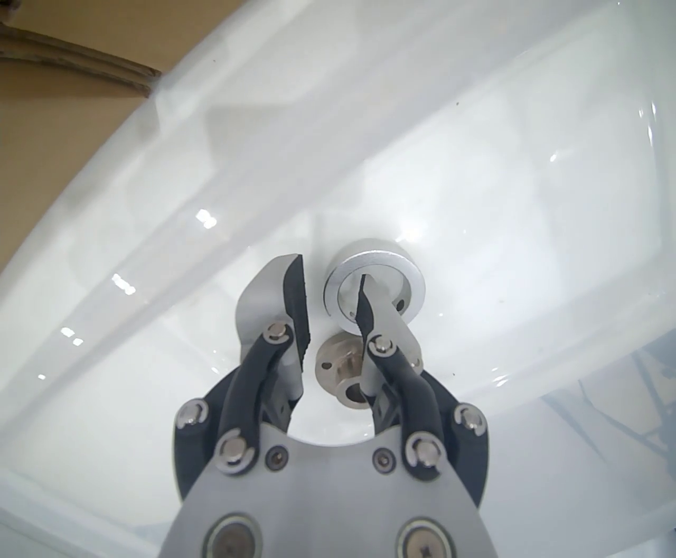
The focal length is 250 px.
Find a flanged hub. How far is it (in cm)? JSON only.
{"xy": [338, 370], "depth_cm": 14.5}
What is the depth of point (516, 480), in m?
0.21
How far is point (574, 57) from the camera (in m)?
0.09
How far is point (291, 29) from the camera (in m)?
0.09
